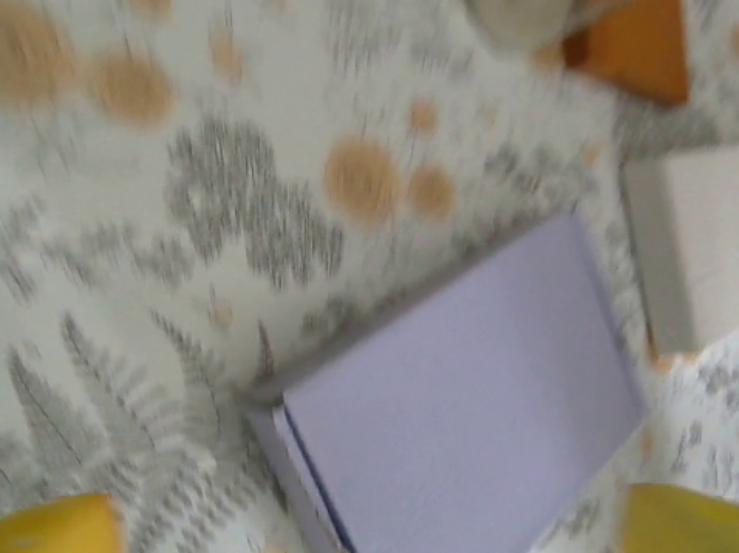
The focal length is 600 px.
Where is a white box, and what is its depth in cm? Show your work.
Position in the image: (715, 212)
Edges: (706, 151), (736, 329)
Apparent span = sqrt((736 - 706)**2 + (329 - 151)**2) = 181 px
True span ~ 12.5 cm
Depth = focal length * true span / apparent span = 600 * 12.5 / 181 = 41.4 cm
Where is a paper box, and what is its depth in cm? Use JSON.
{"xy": [436, 441], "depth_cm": 25.0}
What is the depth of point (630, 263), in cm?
40.0
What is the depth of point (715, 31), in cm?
49.7
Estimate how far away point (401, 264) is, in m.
0.289
